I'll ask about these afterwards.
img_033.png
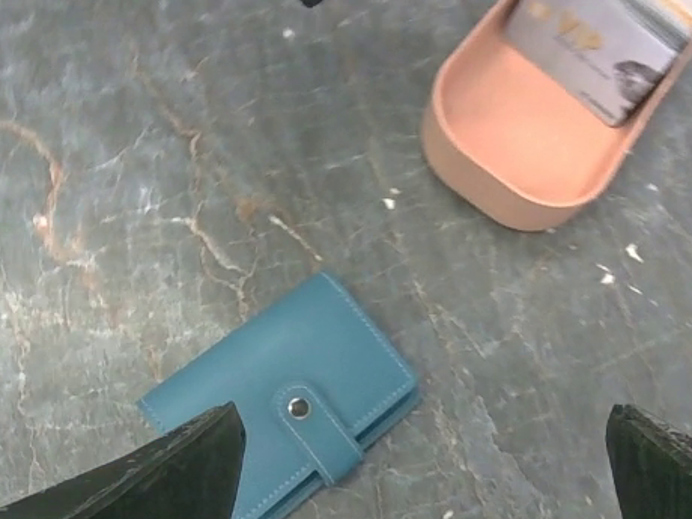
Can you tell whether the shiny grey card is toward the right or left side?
right

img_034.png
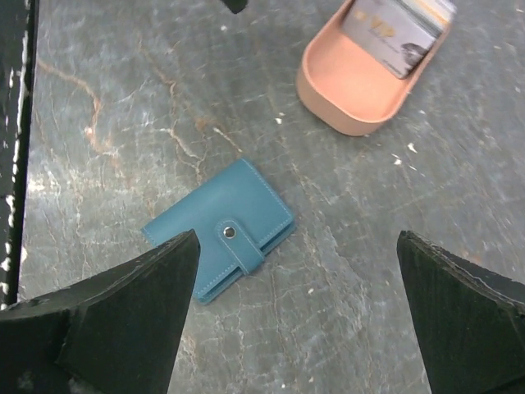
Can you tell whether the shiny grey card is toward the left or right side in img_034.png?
right

